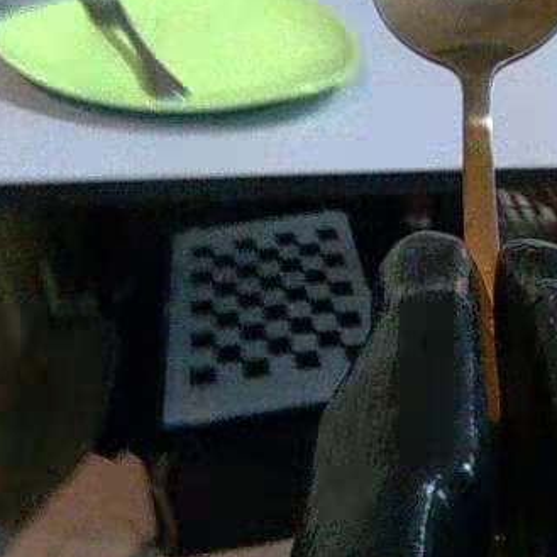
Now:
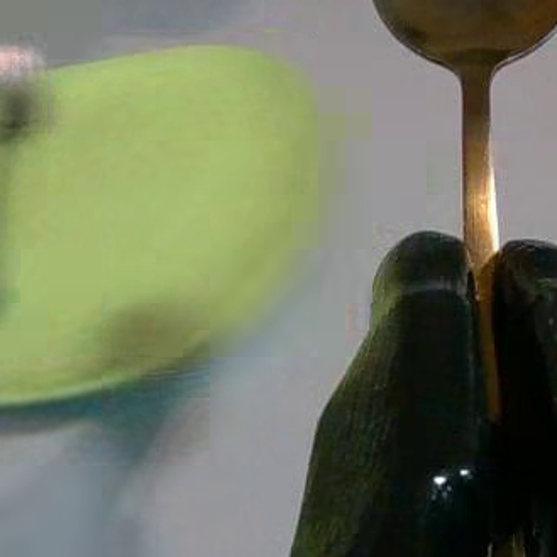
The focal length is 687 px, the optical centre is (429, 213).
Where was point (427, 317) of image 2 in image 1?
on the gripper
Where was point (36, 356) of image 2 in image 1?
[243, 86]
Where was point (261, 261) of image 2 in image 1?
[339, 48]
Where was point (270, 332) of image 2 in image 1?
[360, 76]
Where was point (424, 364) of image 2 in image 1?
on the gripper
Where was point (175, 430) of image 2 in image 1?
[339, 109]
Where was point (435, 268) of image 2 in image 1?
on the gripper
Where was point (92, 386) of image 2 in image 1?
[288, 92]
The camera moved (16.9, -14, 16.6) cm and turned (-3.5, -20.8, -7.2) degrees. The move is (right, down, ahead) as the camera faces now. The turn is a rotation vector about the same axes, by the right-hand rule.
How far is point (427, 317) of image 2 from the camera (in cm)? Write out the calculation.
Match in image 1: it moves with the camera, so can't triangulate
Depth by eye ≈ 7.3 cm
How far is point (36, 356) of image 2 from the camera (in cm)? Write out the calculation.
Match in image 1: (243, 86)
Lens distortion: small
Without the rotation = (243, 86) rotated by (3.5, 20.8, 7.2) degrees = (515, 39)
Shift in x = 515 - 36 = 479 px
Pixels from centre = 515 - 429 = 86 px
Depth = (focal length * move right - pixels from centre * move ahead) / shift = (687 * 16.9 - 86 * 16.6) / 479 = (11610.3 - 1427.6) / 479 = 10182.7 / 479 = 21.3 cm
